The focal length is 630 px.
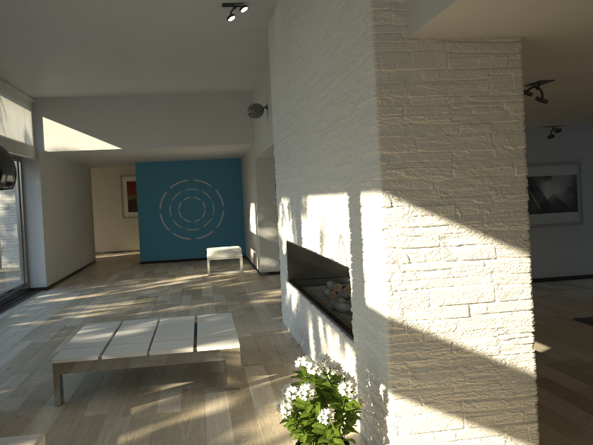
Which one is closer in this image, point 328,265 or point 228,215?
point 328,265

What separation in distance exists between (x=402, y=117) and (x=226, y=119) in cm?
779

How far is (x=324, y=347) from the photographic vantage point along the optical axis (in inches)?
168

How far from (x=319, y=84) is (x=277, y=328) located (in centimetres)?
296

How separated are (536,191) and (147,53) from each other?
5222mm

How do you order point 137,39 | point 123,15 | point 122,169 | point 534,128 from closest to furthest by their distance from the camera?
point 123,15 < point 137,39 < point 534,128 < point 122,169

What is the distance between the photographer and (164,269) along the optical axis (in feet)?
40.1

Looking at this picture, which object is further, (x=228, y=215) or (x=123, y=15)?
(x=228, y=215)

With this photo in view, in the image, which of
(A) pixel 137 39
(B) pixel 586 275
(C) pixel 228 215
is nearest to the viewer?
(A) pixel 137 39

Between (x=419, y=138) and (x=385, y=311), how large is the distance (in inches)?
30.8

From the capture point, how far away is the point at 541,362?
14.9ft

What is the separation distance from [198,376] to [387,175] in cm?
256

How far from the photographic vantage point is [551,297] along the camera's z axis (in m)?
7.17

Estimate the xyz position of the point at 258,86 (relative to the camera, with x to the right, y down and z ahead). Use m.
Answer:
(-0.56, -2.00, 9.15)

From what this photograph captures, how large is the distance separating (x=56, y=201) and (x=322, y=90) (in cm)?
824

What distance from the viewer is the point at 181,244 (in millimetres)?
13620

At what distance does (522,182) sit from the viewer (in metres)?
2.86

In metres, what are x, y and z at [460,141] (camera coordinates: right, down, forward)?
(0.73, -0.36, 2.80)

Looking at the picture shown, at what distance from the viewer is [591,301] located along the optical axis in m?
6.80

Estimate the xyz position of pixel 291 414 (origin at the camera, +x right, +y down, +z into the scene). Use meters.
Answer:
(-0.02, 0.82, 2.71)

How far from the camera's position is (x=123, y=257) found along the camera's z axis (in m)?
15.5

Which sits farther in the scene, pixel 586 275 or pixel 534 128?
pixel 586 275

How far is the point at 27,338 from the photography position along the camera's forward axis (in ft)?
20.5
